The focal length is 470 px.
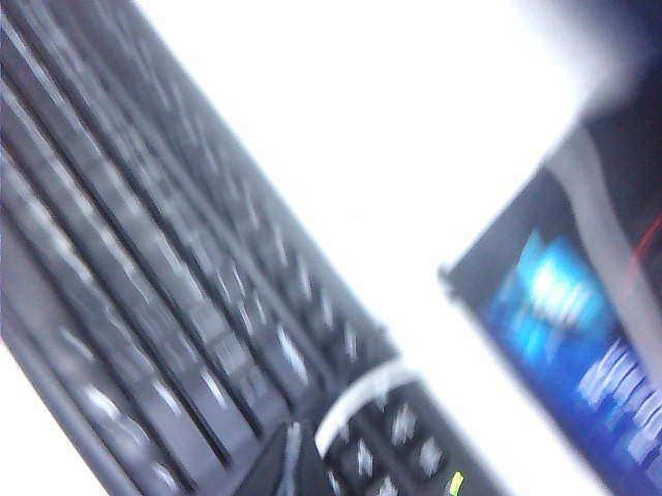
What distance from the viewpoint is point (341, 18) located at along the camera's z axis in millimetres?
299

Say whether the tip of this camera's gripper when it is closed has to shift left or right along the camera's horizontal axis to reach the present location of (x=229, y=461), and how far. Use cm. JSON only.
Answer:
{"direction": "left", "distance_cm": 4.2}

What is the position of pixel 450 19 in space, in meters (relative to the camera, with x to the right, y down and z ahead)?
(0.074, -0.148, 0.308)

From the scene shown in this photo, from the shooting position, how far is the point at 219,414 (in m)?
0.22

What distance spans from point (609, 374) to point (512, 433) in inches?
2.48

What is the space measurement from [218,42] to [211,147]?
77mm

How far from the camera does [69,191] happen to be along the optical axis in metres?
0.24

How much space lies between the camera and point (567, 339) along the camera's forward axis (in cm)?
25.8

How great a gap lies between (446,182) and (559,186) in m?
0.07

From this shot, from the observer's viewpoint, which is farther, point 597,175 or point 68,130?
point 597,175

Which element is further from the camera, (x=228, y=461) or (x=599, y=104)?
(x=599, y=104)

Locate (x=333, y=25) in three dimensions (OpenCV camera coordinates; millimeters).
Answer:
(-2, -140, 298)

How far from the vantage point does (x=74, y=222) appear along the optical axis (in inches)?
9.27

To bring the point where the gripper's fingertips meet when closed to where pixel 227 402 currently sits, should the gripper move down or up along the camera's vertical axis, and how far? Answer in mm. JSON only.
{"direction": "down", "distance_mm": 37}

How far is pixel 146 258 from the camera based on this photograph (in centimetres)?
23.5

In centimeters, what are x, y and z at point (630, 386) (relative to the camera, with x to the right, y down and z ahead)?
(15.9, 7.6, 25.6)

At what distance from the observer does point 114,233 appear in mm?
236

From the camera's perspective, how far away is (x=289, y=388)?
0.748 ft

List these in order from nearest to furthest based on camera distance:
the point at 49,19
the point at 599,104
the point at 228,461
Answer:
the point at 228,461, the point at 49,19, the point at 599,104

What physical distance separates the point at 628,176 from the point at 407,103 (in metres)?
0.14

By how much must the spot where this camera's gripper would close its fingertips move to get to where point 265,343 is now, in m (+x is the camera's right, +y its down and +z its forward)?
(-0.026, 0.011, 0.135)

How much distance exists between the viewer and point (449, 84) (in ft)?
0.98

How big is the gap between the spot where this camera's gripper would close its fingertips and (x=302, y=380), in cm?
13.7

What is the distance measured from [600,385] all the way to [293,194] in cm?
19.6

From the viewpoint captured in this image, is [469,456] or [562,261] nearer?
[469,456]

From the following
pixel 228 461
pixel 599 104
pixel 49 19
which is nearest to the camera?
pixel 228 461

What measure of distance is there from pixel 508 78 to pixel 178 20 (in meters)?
0.21
